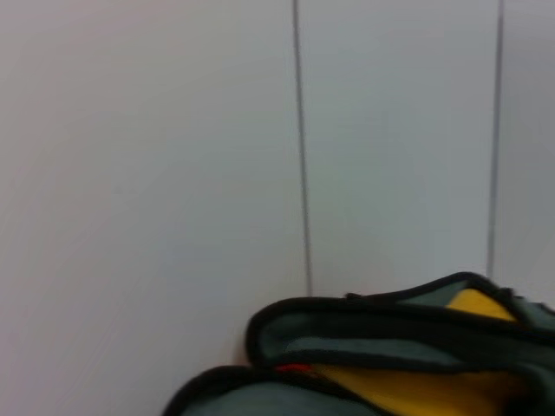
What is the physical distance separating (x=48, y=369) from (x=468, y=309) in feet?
0.78

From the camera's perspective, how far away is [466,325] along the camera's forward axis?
0.27 metres

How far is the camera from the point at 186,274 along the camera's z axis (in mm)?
289

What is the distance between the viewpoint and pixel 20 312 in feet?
0.73

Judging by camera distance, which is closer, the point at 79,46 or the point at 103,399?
the point at 79,46

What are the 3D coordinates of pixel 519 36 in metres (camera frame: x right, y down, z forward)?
(0.276, -0.194, 0.594)

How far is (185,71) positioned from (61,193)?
0.08 meters

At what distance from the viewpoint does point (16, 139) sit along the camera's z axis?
0.666 feet

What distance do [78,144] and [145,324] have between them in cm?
10.2

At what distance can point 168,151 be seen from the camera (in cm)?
25.9

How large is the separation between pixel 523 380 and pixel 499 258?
44.8 cm

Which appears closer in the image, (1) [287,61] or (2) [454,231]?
(1) [287,61]

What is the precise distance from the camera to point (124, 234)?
0.25 meters

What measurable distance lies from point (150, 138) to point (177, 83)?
0.096 feet

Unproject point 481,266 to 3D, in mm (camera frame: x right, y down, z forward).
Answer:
(260, 70, 659)

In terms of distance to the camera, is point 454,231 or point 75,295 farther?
point 454,231

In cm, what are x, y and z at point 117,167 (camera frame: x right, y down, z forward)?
(-6.9, -1.9, 23.9)

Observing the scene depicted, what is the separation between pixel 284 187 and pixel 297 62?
0.255 feet

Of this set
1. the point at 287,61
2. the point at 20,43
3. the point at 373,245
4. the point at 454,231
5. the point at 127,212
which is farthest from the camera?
the point at 454,231

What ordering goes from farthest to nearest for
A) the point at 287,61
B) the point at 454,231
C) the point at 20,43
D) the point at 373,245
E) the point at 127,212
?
the point at 454,231
the point at 373,245
the point at 287,61
the point at 127,212
the point at 20,43

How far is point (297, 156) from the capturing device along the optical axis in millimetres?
345

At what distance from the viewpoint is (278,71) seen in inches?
12.20

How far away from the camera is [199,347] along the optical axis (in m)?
0.31
